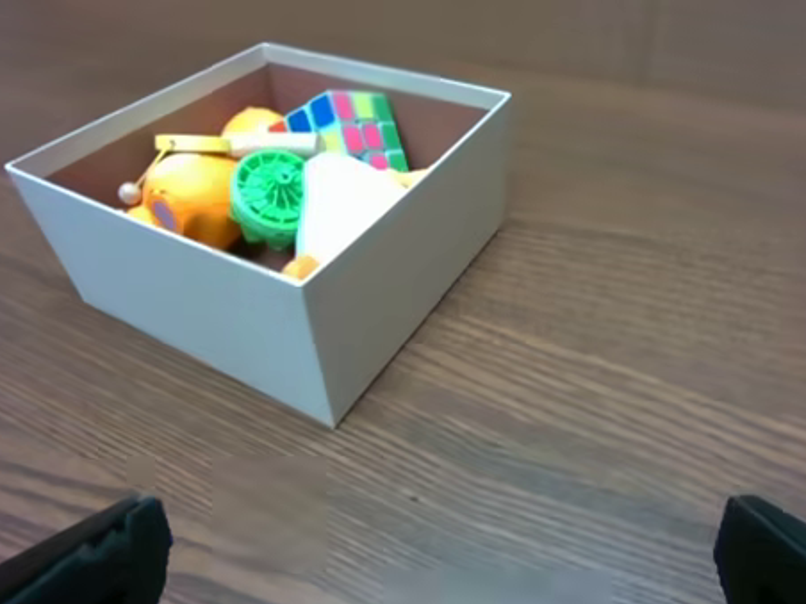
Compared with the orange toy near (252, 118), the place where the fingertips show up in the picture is lower.
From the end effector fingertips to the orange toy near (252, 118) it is 34 cm.
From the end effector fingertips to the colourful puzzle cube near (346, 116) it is 31 cm.
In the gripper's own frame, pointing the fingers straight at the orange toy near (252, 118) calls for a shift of 12 cm left and 3 cm up.
